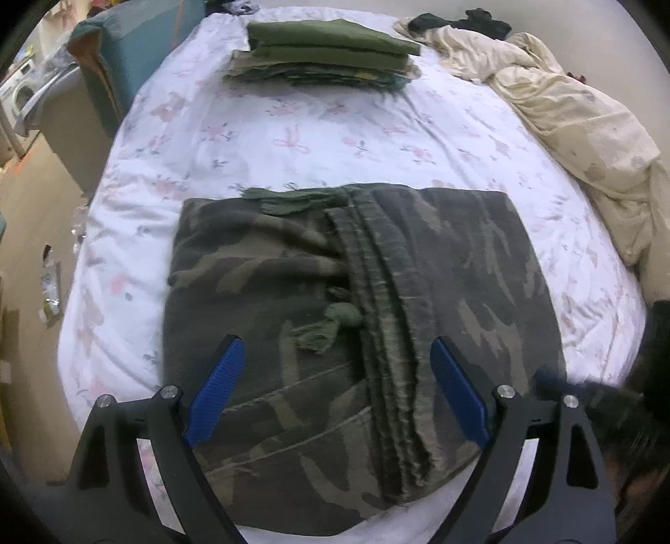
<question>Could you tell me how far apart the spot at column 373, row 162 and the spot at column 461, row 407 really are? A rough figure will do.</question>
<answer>Best guess: 30 cm.</answer>
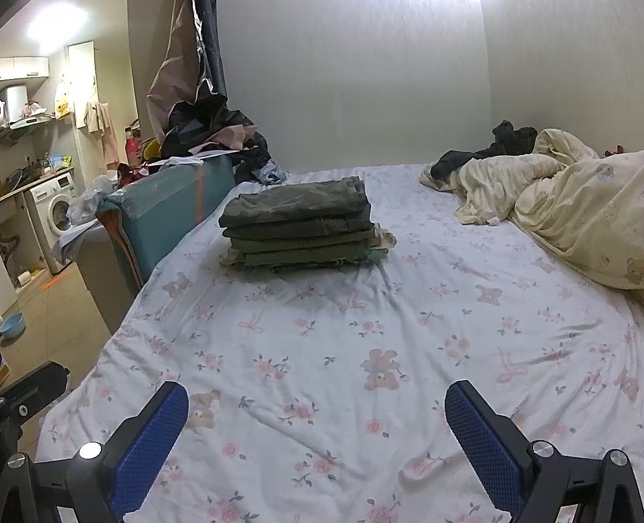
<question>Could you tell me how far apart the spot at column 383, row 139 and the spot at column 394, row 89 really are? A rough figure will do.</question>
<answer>Best guess: 30 cm.</answer>
